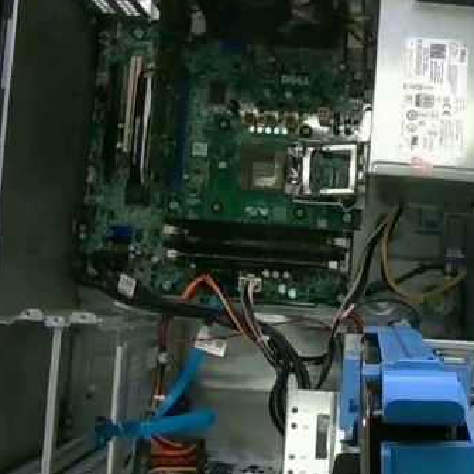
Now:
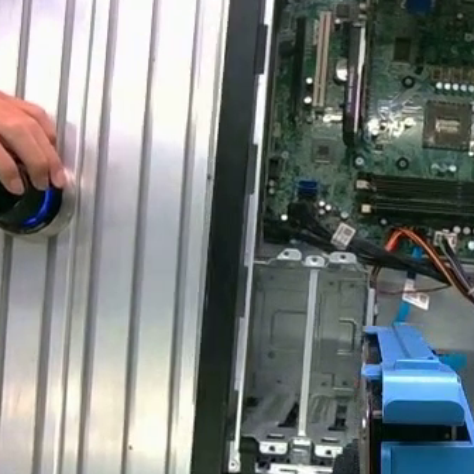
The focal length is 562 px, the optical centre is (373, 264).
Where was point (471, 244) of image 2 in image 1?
[282, 288]
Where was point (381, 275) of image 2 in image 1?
[173, 324]
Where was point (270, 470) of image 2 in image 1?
out of view
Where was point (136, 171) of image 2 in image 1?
out of view
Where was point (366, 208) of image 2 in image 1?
[171, 253]
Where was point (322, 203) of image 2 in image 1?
[132, 248]
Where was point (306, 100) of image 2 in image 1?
[118, 145]
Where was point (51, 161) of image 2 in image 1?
out of view
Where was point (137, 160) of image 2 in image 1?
out of view
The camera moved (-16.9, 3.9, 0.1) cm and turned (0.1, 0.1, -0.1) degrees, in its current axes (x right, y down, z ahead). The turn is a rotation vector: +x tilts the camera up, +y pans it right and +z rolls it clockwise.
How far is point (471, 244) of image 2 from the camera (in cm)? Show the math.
In image 1: (282, 288)
Lens distortion: small
Without the rotation = (282, 288) rotated by (-0.1, -0.1, 0.1) degrees = (281, 289)
Shift in x = 281 - 471 = -190 px
Pixels from centre = 281 - 373 = -92 px
Depth = (focal length * move right - pixels from centre * move ahead) / shift = (562 * (-16.9) - (-92) * 0.1) / (-190) = (-9497.8 - (-9.2)) / (-190) = -9488.6 / (-190) = 49.9 cm
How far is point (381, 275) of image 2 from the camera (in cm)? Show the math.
In image 1: (173, 324)
Lens distortion: small
Without the rotation = (173, 324) rotated by (-0.1, -0.1, 0.1) degrees = (172, 325)
Shift in x = 172 - 381 = -209 px
Pixels from centre = 172 - 373 = -201 px
Depth = (focal length * move right - pixels from centre * move ahead) / shift = (562 * (-16.9) - (-201) * 0.1) / (-209) = (-9497.8 - (-20.1)) / (-209) = -9477.7 / (-209) = 45.3 cm
